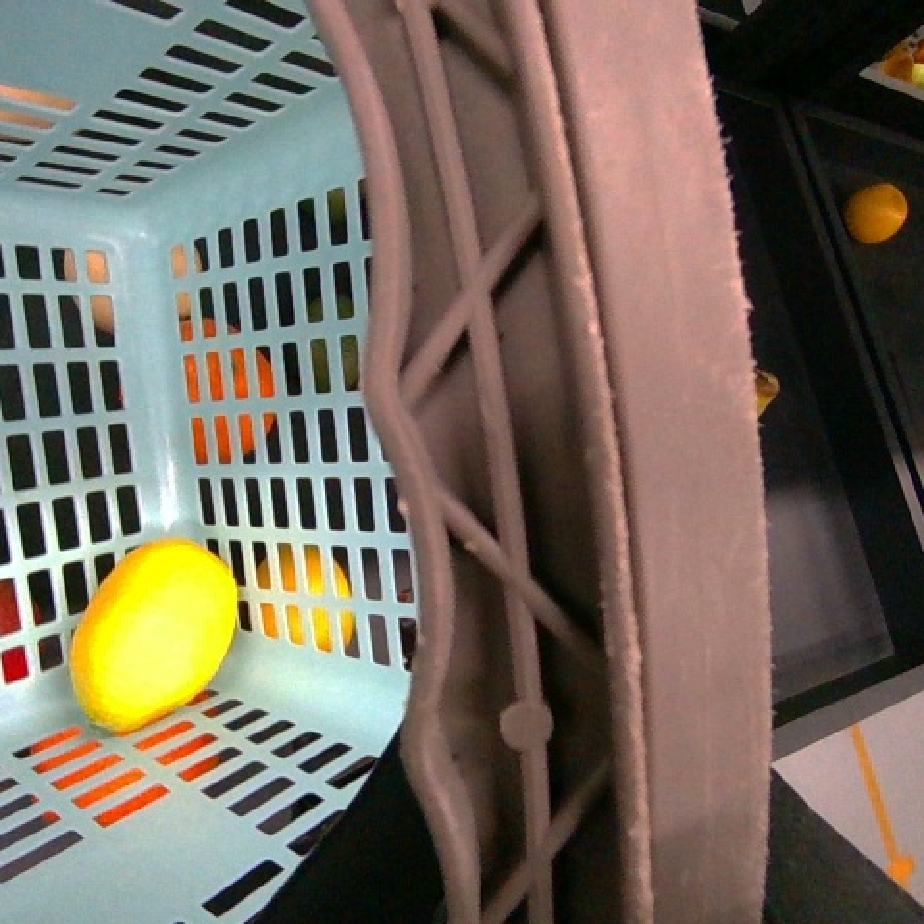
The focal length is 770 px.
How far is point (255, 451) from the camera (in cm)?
33.2
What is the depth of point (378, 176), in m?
0.07
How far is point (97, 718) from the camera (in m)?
0.28
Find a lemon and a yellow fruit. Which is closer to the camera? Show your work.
Lemon: at (867, 210), depth ≈ 106.1 cm
Yellow fruit: at (156, 630), depth ≈ 29.1 cm
Comparison: 29.1 < 106.1
Closer: yellow fruit
